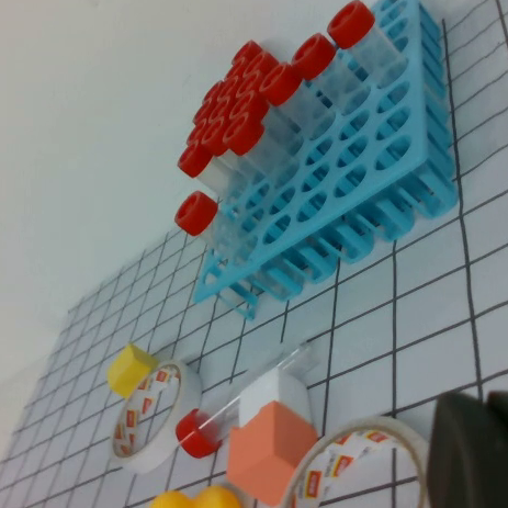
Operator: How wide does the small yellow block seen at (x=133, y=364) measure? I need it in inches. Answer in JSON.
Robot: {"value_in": 1.7}
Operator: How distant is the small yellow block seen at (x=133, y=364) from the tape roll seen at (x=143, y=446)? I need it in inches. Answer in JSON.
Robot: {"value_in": 2.8}
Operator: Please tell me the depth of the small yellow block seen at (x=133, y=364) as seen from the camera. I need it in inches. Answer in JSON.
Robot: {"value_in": 22.4}
